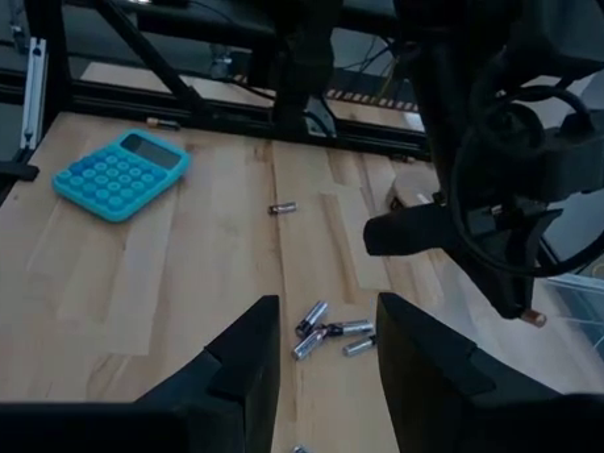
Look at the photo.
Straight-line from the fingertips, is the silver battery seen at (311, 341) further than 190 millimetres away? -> Yes
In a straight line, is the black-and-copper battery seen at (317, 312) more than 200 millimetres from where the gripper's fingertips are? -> Yes
